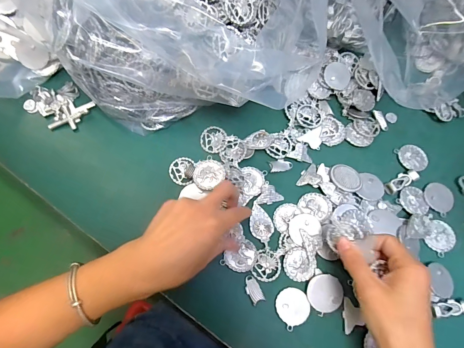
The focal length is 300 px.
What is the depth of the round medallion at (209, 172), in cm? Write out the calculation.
Edge pixels: (192, 174), (225, 174)
Physical span ≈ 3.9 cm
Apparent span = 225 - 192 = 33 px
Depth = focal length × physical span / apparent span = 300 × 3.9 / 33 = 35.5 cm
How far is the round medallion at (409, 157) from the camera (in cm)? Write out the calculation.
Edge pixels: (397, 157), (427, 157)
Physical span ≈ 4.0 cm
Apparent span = 427 - 397 = 30 px
Depth = focal length × physical span / apparent span = 300 × 4.0 / 30 = 40.0 cm
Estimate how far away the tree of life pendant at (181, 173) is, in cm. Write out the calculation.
Edge pixels: (181, 157), (181, 186)
Physical span ≈ 3.6 cm
Apparent span = 186 - 157 = 29 px
Depth = focal length × physical span / apparent span = 300 × 3.6 / 29 = 37.2 cm
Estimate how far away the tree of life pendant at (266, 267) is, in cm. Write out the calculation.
Edge pixels: (266, 248), (266, 282)
Physical span ≈ 3.8 cm
Apparent span = 282 - 248 = 34 px
Depth = focal length × physical span / apparent span = 300 × 3.8 / 34 = 33.5 cm
